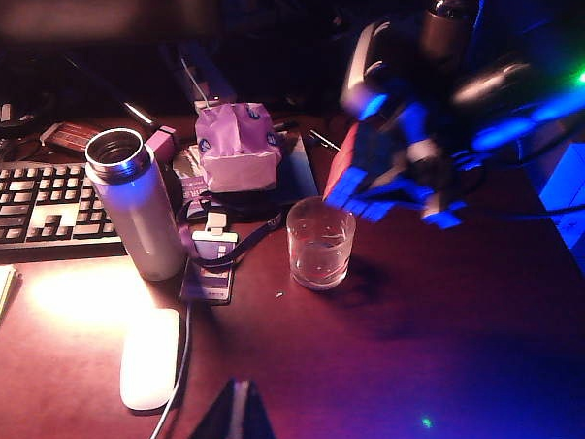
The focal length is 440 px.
1. tool tip to the cup seen at (320, 229), distance please
43.8 cm
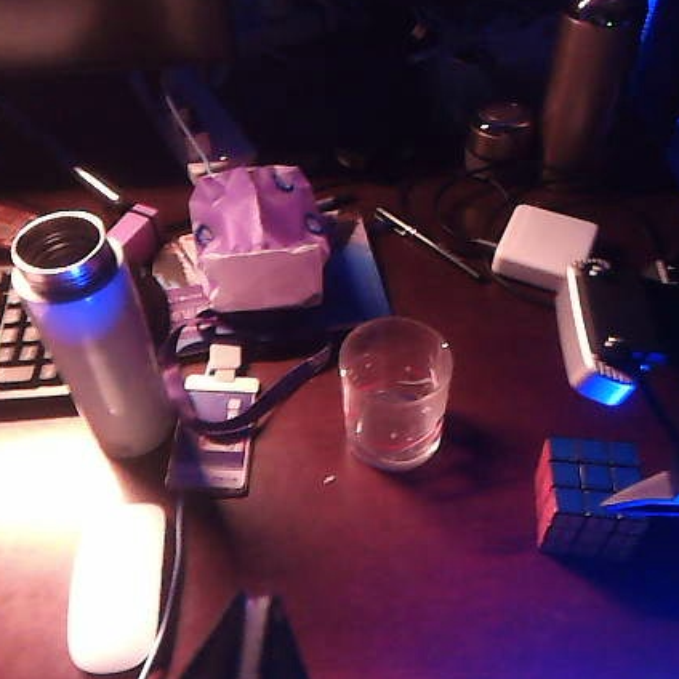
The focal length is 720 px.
2. tool tip to the cup seen at (396, 361), distance please
44.1 cm
